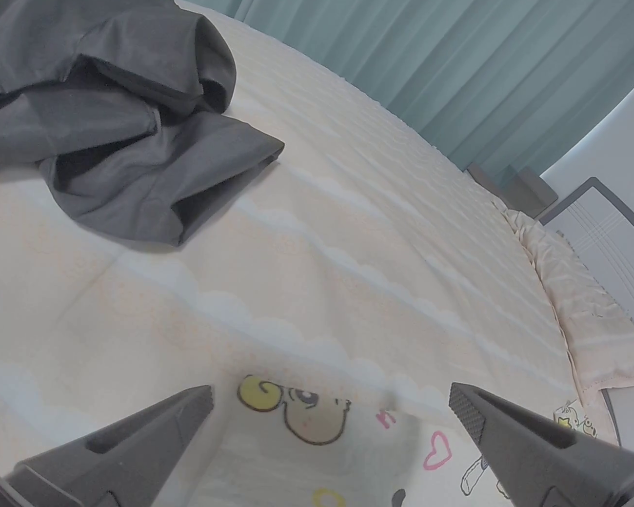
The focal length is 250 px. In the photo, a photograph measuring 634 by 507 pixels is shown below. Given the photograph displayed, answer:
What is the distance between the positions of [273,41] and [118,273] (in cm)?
92.5

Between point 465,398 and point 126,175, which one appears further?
point 126,175

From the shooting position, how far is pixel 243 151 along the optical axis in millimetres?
155

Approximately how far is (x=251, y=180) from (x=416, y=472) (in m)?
0.207

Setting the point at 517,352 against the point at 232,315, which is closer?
the point at 232,315

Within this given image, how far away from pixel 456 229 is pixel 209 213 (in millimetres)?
370

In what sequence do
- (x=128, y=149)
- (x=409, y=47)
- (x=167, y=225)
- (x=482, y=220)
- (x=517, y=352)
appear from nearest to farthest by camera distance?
(x=167, y=225) → (x=128, y=149) → (x=517, y=352) → (x=482, y=220) → (x=409, y=47)

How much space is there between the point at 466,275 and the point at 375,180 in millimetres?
167

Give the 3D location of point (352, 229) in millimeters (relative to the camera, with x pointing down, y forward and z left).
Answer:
(-20, 209, -30)

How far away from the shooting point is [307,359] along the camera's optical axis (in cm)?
11.8

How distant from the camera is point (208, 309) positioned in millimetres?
111

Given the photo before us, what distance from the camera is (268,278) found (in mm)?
139

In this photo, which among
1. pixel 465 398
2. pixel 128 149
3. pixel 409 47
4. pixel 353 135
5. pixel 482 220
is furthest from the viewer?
pixel 409 47

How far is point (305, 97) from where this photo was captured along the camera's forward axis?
0.399 m

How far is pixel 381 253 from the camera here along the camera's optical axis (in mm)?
210

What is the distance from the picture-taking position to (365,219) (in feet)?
0.754

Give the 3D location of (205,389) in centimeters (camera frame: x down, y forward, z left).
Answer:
(5.0, 8.2, 4.2)

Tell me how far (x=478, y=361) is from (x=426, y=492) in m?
0.140

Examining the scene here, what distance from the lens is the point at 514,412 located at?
53 mm

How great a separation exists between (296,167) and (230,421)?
7.93 inches

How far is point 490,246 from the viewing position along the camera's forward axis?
1.476 feet

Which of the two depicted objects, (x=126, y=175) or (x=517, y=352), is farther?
(x=517, y=352)

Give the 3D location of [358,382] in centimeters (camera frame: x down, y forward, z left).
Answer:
(6.8, 12.2, -2.2)
